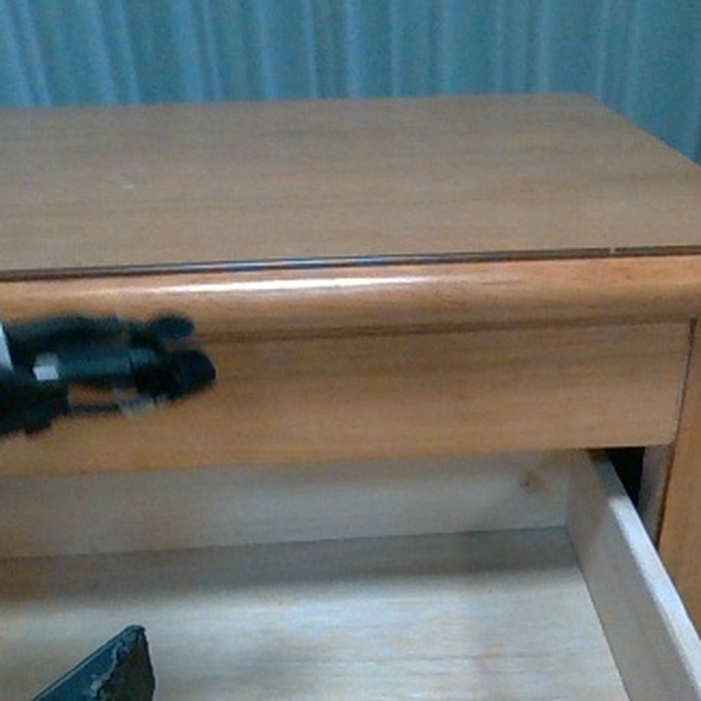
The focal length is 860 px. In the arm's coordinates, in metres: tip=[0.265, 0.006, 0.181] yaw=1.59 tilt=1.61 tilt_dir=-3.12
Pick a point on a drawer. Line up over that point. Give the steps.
Drawer: at (654, 620)
Where the gripper would land: below the picture
Offset right in the picture ≈ 0.085 m
Offset up in the picture ≈ 0.206 m
Picture right, in the arm's axes = (cos(yaw), sin(yaw)) = (cos(1.59), sin(1.59)) = (-0.019, 1.000)
Picture up, in the arm's axes = (-sin(yaw), cos(yaw)) = (-1.000, -0.019)
Move = offset right * picture right + offset up * picture up = 0.085 * (-0.019, 1.000) + 0.206 * (-1.000, -0.019) = (-0.208, 0.081) m
Target = tip + move = (0.265, 0.006) + (-0.208, 0.081) = (0.057, 0.087) m
Length of the move = sqrt((-0.208)^2 + 0.081^2) = 0.223 m
Lined up already (within 0.02 m)? 0.223 >= 0.02, so no
